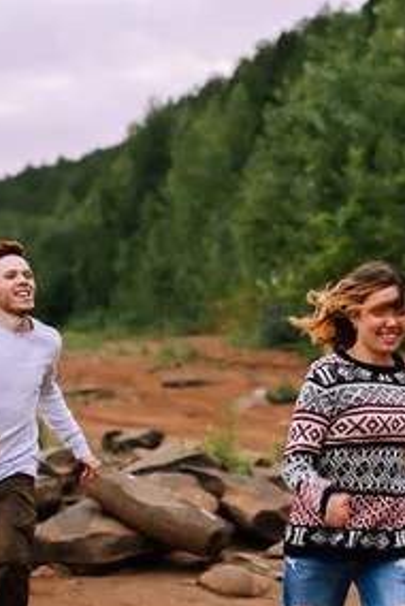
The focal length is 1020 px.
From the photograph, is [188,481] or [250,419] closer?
[188,481]

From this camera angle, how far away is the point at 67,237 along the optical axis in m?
72.3

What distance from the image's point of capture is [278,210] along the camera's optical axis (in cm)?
3425

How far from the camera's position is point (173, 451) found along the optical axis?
9.89 metres

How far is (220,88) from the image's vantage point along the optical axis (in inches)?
2907

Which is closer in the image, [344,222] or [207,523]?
[207,523]

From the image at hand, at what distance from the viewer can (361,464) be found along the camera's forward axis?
356 cm

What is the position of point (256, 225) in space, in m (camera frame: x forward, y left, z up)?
(35.33, -1.88, 2.69)

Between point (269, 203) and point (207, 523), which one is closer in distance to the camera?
point (207, 523)

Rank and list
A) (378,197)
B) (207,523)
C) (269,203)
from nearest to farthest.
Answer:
(207,523), (378,197), (269,203)

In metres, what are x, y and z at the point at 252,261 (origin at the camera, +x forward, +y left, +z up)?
(37.18, -1.83, 1.51)

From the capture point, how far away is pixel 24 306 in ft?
16.1

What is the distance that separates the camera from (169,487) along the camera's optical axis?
837cm

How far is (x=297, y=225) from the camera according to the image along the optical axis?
108ft

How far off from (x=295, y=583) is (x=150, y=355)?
93.2ft

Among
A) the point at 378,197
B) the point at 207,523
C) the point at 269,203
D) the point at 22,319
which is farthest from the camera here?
the point at 269,203

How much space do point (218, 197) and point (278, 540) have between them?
46814 millimetres

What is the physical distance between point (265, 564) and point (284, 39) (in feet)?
204

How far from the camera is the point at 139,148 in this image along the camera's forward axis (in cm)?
7103

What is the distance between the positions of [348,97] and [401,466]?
26337mm

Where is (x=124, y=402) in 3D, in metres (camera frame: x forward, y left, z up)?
(19.90, 1.50, -1.92)

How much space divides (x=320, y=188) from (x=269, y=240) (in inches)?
247

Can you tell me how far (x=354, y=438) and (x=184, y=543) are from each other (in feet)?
13.6
